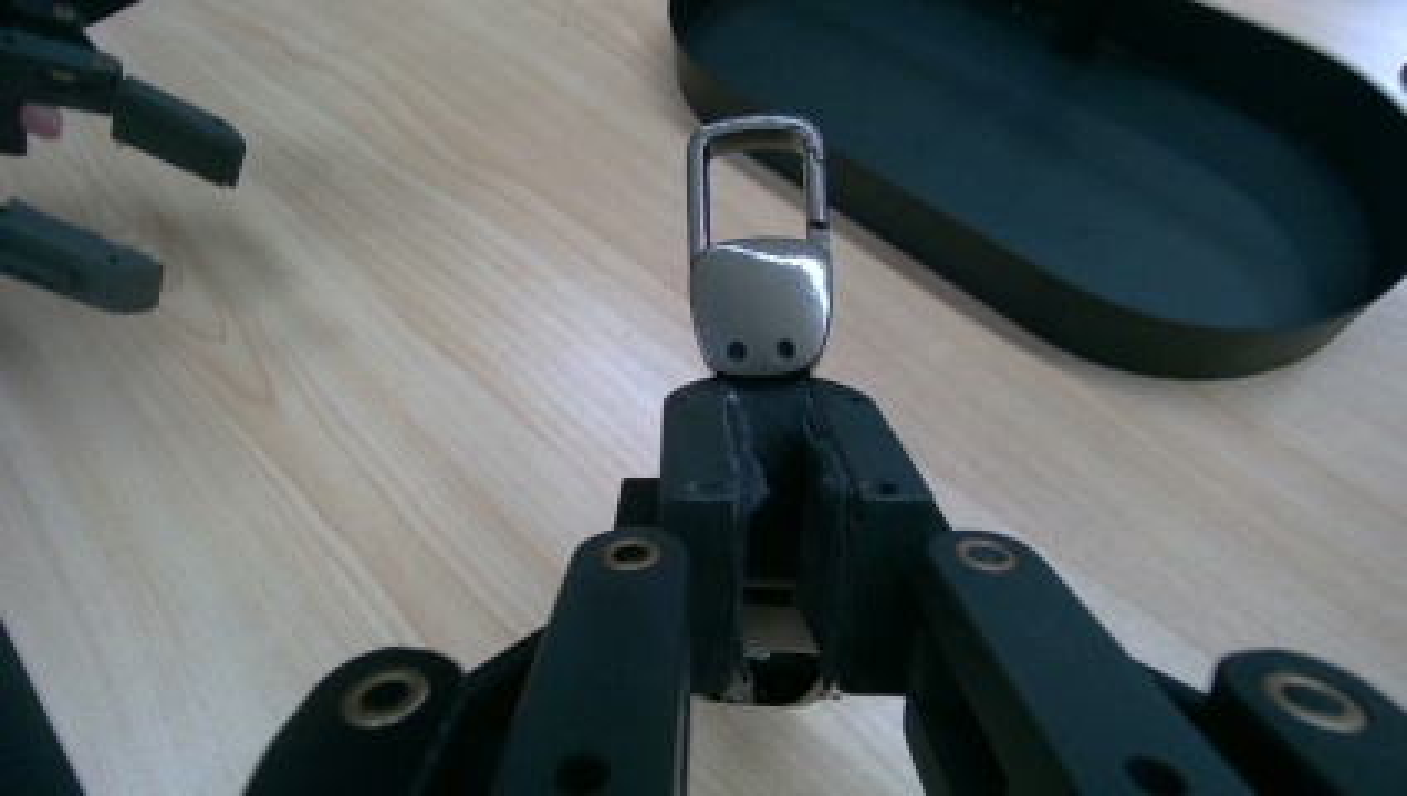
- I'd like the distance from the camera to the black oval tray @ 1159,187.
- 27cm, roughly.
